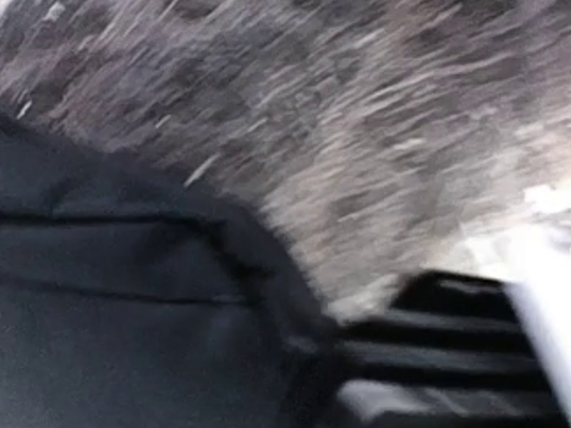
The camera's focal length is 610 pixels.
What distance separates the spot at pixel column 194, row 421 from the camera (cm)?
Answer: 20.1 centimeters from the camera.
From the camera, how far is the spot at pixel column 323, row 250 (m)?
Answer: About 0.217 meters from the camera.
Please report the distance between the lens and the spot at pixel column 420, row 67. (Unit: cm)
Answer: Somewhere near 21.3 centimeters.
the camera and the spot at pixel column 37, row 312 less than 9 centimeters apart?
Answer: Nope
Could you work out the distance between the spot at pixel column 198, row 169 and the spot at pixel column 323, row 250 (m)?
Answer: ~0.053 meters
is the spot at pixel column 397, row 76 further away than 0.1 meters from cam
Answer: Yep
